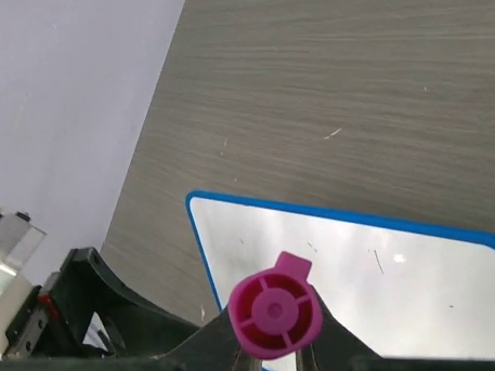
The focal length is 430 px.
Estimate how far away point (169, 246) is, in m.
0.652
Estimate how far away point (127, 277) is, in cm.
71.1
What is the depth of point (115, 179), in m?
0.818
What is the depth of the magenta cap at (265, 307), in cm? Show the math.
Actual size ≈ 1.8 cm
Opposite edges: (229, 315), (317, 297)
Size in pixels = √((317 - 229)² + (315 - 297)²) = 90 px
Depth = focal length × actual size / size in pixels = 430 × 1.8 / 90 = 8.6 cm
